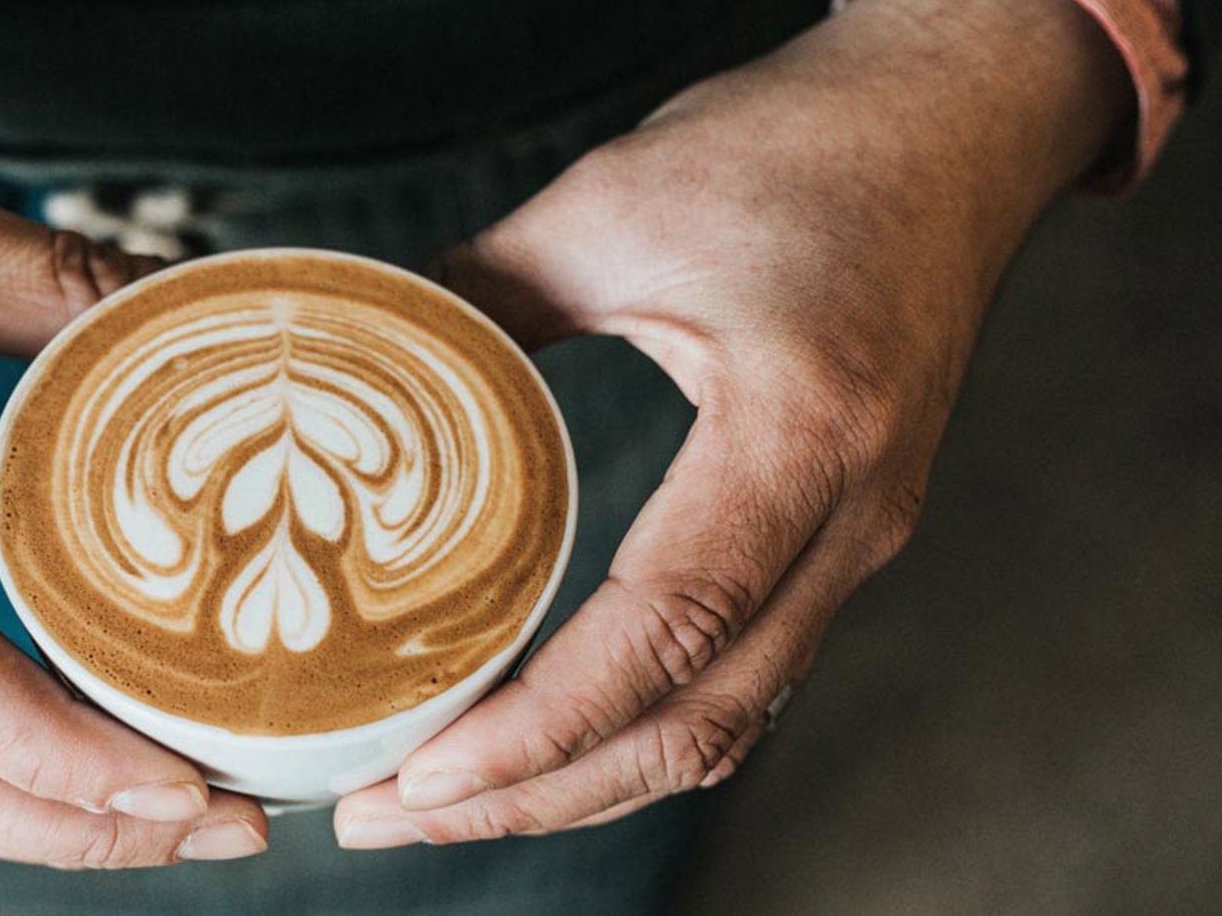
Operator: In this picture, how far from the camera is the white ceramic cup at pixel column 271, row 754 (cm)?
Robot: 32.8 centimetres
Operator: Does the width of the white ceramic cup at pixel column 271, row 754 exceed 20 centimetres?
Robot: nope
